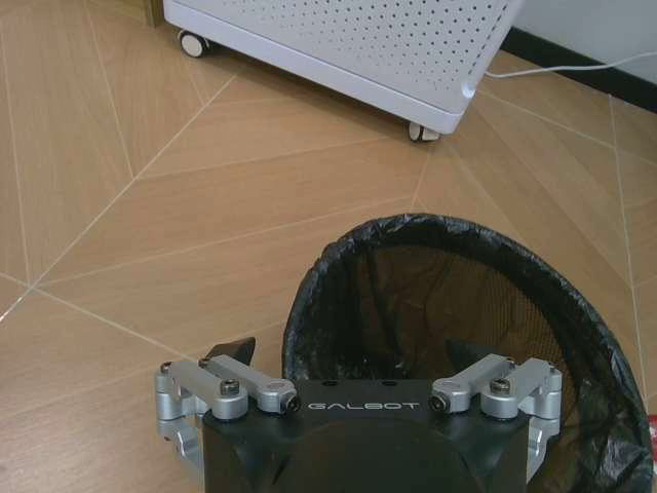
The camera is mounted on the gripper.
What depth would a depth sensor at the camera report for the spot at <299, 231>?
=> Somewhere near 60.1 centimeters.
Range to the spot at <40, 397>?
=> I'd estimate 42.6 centimeters.
The spot at <474, 81> or the spot at <70, 463>, which one's closer?
=> I'd say the spot at <70, 463>.
Measure the straight-line distance from the spot at <56, 91> to the spot at <70, 463>.
=> Estimated: 56.3 centimeters.
camera to the spot at <56, 91> distance pls
=> 65.0 centimeters, roughly.
Depth check: is the spot at <243, 78> in front of the spot at <315, 30> from the camera's point of view?
=> no
